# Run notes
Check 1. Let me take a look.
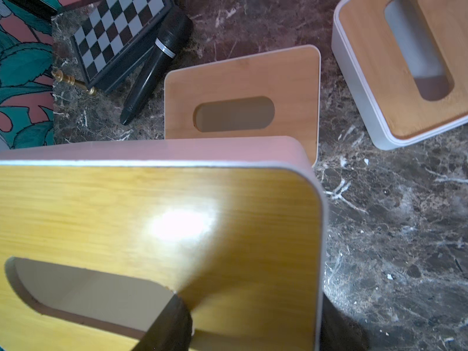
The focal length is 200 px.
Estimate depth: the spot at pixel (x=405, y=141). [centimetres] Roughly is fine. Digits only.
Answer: 21
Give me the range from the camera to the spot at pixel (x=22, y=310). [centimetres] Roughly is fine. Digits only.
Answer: 11
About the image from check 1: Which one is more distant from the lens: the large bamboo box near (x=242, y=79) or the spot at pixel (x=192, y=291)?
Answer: large bamboo box near (x=242, y=79)
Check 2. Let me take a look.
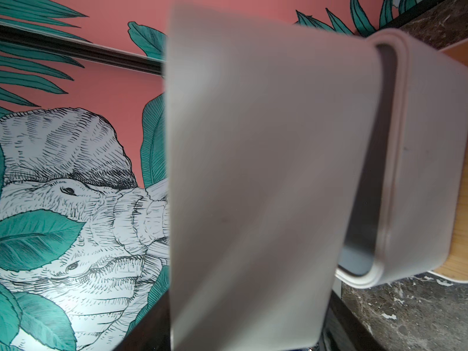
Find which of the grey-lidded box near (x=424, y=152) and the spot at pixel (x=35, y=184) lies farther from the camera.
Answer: spot at pixel (x=35, y=184)
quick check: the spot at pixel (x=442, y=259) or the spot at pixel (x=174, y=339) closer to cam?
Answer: spot at pixel (x=174, y=339)
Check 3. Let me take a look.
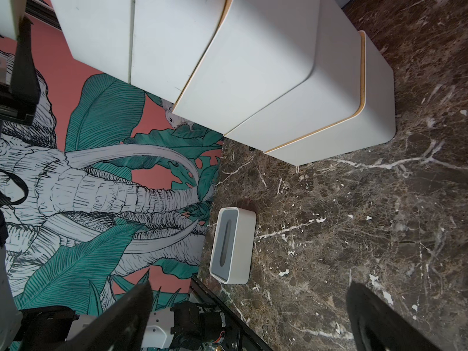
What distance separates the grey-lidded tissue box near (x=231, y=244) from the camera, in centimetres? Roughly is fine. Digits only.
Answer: 51
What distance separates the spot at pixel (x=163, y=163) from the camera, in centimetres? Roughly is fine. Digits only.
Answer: 82
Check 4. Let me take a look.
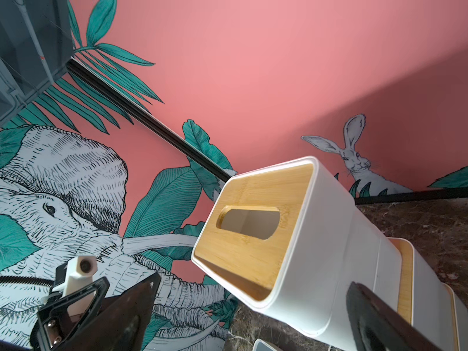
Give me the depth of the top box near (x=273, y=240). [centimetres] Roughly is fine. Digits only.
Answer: 16
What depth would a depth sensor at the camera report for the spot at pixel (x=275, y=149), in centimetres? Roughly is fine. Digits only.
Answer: 64
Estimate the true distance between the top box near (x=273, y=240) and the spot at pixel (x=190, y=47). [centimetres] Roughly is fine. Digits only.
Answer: 49
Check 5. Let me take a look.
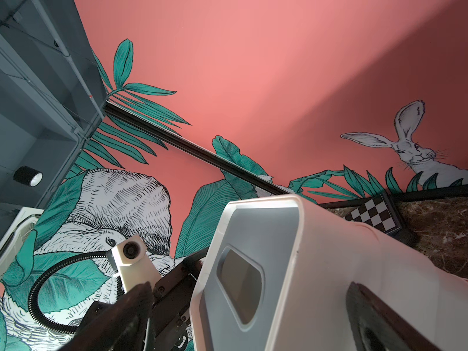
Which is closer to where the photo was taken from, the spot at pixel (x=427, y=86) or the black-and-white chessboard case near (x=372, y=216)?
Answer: spot at pixel (x=427, y=86)
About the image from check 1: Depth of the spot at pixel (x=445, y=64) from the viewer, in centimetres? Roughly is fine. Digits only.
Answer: 20
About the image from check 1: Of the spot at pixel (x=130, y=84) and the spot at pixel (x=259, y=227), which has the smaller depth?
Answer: spot at pixel (x=259, y=227)
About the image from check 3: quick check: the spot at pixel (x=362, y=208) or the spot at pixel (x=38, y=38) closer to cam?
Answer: spot at pixel (x=362, y=208)
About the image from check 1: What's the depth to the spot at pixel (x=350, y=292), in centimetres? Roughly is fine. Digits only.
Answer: 28
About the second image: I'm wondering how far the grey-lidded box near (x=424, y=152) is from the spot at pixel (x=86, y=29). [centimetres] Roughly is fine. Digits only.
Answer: 77
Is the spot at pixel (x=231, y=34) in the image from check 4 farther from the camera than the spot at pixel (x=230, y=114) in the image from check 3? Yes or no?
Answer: Yes
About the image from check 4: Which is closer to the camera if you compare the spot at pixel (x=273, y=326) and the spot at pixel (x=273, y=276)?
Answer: spot at pixel (x=273, y=276)
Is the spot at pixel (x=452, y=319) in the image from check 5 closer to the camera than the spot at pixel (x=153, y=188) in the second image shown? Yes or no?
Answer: Yes
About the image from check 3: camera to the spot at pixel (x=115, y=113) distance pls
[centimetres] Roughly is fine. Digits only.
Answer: 76
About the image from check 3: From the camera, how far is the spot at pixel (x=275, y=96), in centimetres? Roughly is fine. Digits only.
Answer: 23
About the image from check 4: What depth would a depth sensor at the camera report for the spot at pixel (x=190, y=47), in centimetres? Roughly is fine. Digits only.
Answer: 49
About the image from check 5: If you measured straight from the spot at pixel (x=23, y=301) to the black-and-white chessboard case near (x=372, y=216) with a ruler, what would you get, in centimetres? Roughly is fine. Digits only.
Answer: 104
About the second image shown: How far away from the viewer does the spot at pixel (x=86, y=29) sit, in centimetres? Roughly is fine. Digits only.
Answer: 57
